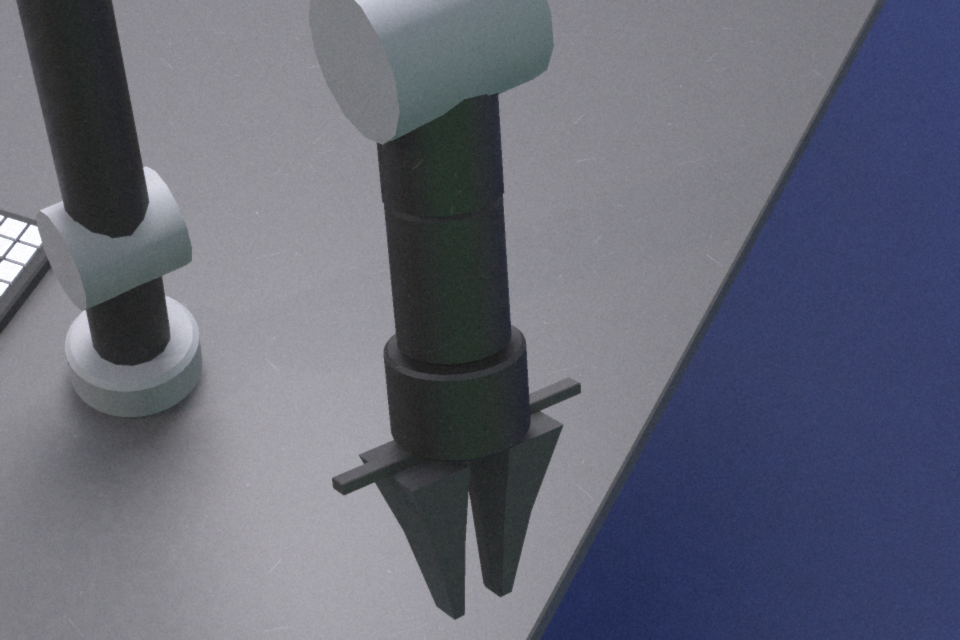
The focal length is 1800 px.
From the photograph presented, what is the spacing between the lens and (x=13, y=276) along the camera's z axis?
126.8cm

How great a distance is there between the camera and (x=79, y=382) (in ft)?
3.928

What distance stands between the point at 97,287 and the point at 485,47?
47.7cm

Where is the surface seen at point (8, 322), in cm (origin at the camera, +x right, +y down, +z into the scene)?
(-32.9, 0.2, 125.7)

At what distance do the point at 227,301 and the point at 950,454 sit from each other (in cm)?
126.3

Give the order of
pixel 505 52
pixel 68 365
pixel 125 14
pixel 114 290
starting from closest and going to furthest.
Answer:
pixel 505 52 → pixel 114 290 → pixel 68 365 → pixel 125 14

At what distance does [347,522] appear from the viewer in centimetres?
115.7

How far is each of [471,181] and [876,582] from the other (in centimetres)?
152.3

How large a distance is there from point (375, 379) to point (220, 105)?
0.308m

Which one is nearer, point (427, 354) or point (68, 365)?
point (427, 354)

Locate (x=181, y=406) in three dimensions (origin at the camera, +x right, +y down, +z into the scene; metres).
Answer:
(-0.202, 0.058, 1.216)

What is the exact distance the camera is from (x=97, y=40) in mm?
1010

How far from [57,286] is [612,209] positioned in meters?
0.412

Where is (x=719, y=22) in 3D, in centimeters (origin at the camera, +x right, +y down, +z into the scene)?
(20.0, -24.9, 150.6)

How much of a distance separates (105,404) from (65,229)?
0.490ft

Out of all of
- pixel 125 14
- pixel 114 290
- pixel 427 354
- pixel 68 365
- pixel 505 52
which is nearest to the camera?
pixel 505 52

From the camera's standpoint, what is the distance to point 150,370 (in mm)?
1191

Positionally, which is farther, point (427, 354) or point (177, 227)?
point (177, 227)

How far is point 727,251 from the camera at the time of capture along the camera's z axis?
1.328 m

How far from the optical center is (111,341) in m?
1.175

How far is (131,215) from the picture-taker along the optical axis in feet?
3.616

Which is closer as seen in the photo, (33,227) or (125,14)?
(33,227)

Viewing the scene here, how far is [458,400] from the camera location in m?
0.767
